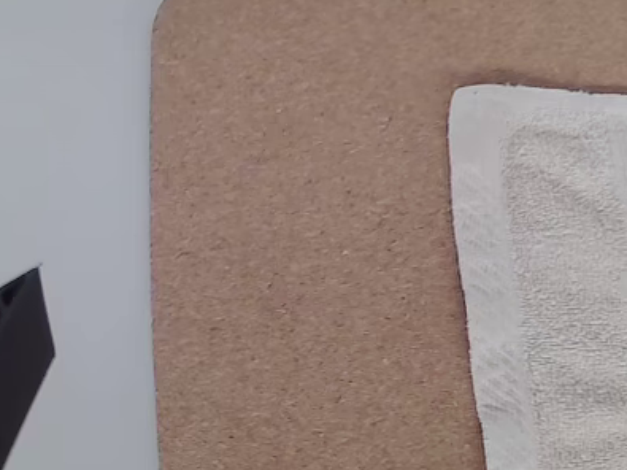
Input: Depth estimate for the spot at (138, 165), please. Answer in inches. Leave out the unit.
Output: 12.0
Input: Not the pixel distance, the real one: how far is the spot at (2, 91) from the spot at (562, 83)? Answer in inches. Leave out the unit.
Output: 8.4
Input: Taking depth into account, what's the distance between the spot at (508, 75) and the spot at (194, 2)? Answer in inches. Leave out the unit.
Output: 4.9
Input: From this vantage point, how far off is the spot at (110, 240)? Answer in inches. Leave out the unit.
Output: 11.6
